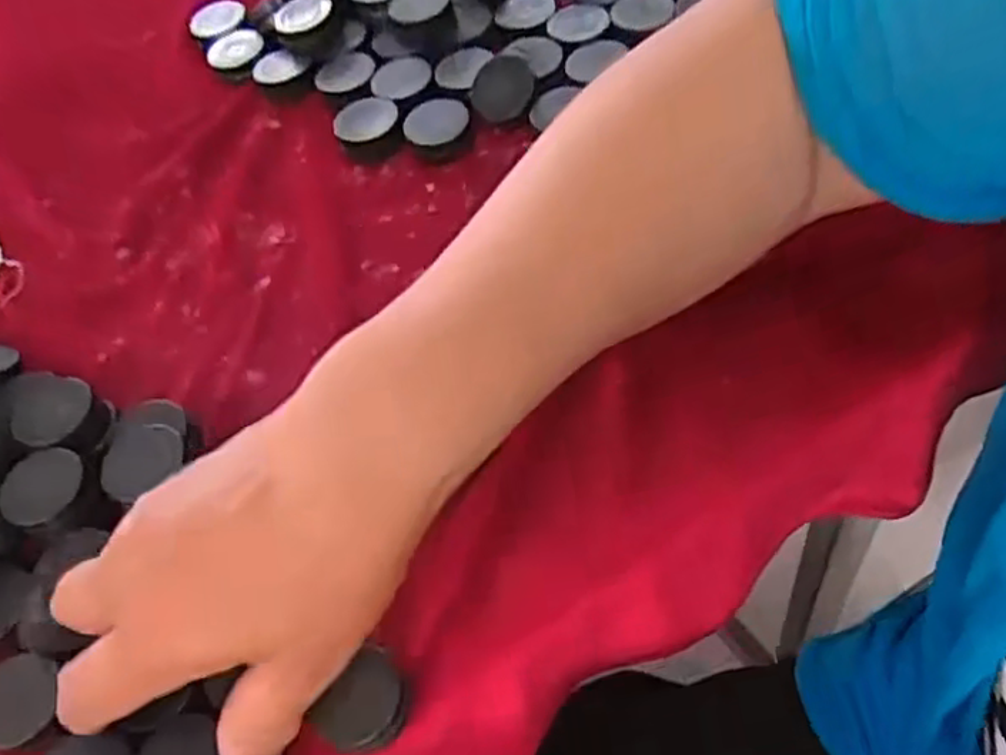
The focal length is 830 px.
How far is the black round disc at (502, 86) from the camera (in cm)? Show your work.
Endpoints: (502, 54), (502, 126)
Real size ≈ 3.5 cm
Size in the image = 126 − 54 = 72 px
Depth = focal length × real size / size in the image = 830 × 3.5 / 72 = 40.3 cm
